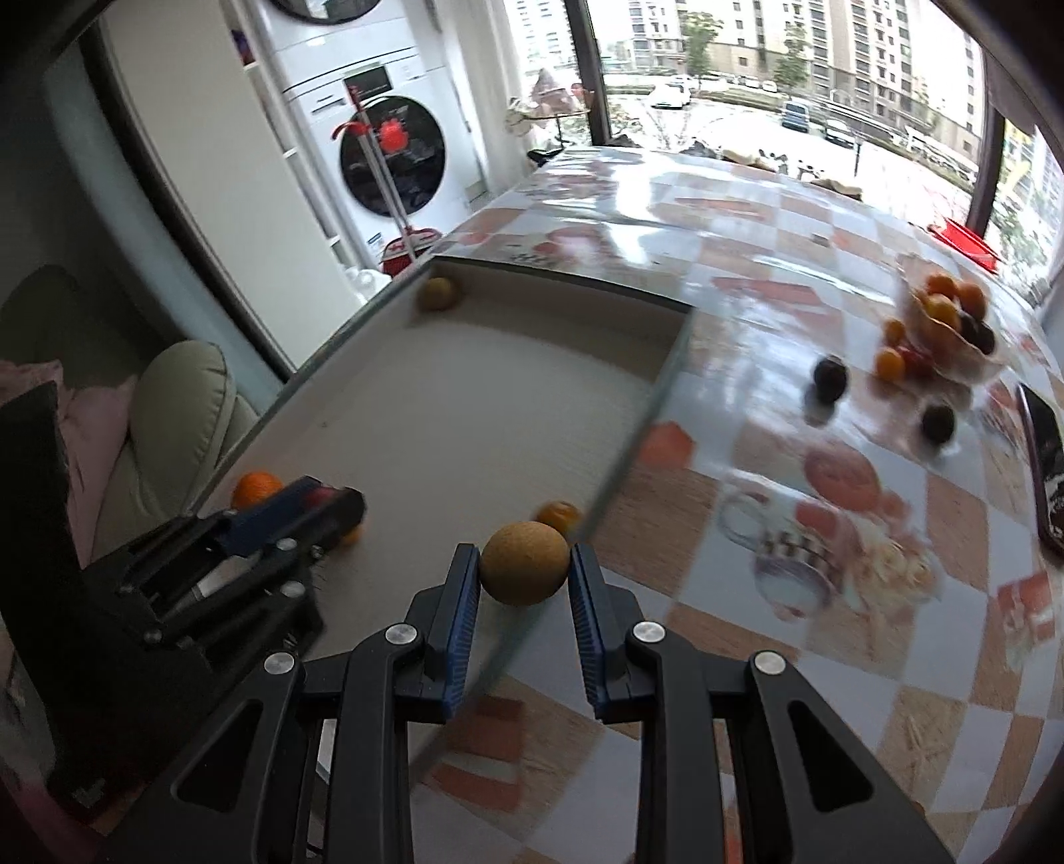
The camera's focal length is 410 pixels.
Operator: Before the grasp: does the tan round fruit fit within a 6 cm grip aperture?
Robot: yes
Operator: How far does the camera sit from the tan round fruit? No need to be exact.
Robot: 11 cm
